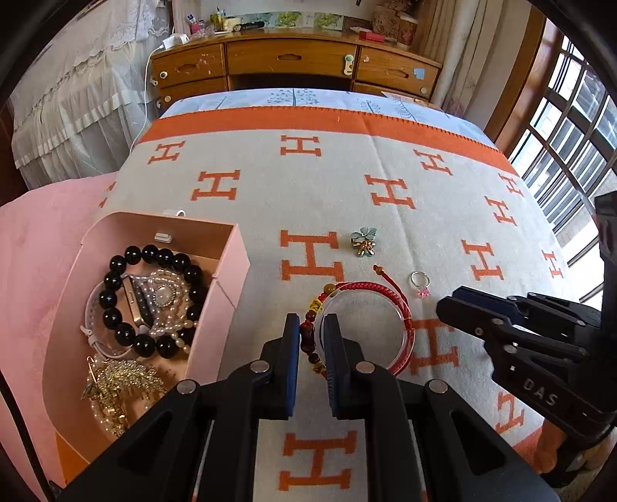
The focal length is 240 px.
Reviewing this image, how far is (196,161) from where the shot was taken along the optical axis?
0.763 ft

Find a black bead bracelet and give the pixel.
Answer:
(115, 292)

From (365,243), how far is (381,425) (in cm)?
14.2

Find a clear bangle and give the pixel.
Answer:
(400, 340)

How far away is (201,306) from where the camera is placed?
0.143 meters

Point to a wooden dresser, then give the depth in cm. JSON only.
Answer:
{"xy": [292, 62], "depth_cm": 65.3}

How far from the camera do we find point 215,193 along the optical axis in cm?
20.9

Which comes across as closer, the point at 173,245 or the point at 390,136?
the point at 173,245

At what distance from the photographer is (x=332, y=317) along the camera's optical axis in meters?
0.117

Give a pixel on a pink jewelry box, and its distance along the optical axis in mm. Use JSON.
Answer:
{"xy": [227, 270], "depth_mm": 128}

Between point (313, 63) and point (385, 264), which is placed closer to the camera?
point (385, 264)

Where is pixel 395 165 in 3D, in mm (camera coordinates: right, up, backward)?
(103, 113, -247)

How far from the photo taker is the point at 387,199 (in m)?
0.216

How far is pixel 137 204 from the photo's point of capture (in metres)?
0.200

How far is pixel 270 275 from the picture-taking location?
17.1 cm

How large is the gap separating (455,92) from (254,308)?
108.1 cm

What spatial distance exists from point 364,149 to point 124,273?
28.2 cm

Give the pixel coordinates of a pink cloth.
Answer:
(45, 231)

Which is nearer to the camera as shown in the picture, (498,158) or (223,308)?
(223,308)

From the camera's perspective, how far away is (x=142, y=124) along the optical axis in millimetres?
754

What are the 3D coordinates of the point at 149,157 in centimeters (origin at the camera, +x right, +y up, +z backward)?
(-20.9, 13.9, -24.0)

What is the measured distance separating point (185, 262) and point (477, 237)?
27.4 cm

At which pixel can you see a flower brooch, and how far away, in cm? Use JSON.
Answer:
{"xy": [361, 242], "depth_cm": 17.6}
